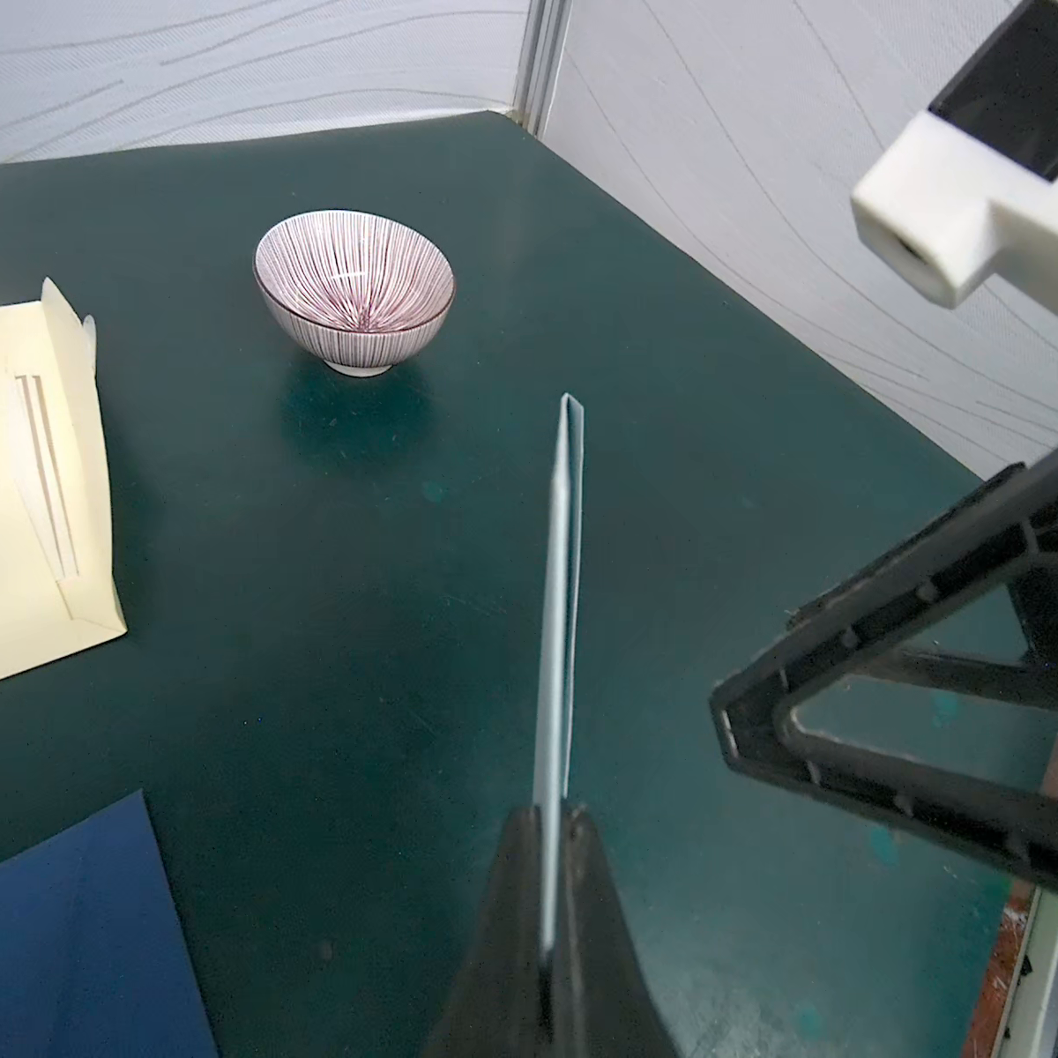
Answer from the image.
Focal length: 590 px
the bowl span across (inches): 5
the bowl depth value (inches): 15
